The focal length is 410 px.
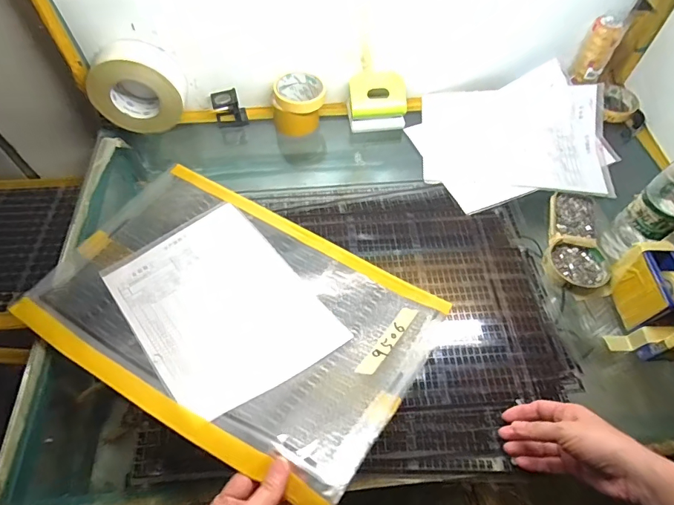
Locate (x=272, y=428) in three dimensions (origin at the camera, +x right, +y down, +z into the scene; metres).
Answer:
(-0.064, 0.173, 0.405)

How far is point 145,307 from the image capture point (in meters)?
0.565

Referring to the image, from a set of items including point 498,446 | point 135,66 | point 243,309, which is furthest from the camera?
point 135,66

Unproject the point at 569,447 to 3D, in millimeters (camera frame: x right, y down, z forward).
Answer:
(224, 188, 398)

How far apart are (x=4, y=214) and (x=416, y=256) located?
3.002 feet

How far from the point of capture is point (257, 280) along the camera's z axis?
590 mm

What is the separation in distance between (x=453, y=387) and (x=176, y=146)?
72.9 centimetres

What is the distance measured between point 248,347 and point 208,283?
0.406 ft

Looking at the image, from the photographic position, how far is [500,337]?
0.546 m

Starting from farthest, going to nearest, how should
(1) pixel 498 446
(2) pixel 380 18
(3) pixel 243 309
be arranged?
(2) pixel 380 18 → (3) pixel 243 309 → (1) pixel 498 446

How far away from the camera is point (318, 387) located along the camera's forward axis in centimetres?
46.3

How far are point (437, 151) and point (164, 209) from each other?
1.573 feet

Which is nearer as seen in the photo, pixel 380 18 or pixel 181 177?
pixel 181 177

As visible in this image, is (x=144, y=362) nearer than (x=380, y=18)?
Yes

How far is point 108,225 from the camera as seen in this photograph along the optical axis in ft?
2.136

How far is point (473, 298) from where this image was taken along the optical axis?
1.898ft

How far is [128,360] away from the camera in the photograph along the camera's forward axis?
1.651 ft

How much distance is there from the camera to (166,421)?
0.422 meters

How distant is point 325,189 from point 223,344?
30.4cm

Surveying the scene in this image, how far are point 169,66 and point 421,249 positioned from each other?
21.01 inches

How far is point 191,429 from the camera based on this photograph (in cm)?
40.9

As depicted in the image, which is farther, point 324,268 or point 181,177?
point 181,177

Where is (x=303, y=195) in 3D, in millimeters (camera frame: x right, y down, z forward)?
(-56, -93, 680)
